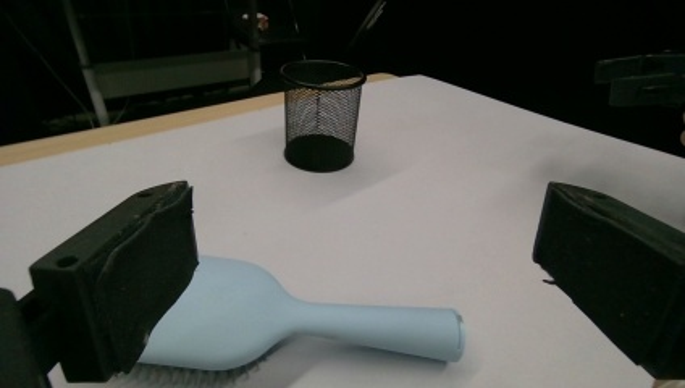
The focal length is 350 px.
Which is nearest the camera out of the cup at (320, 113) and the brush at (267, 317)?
The brush is closest.
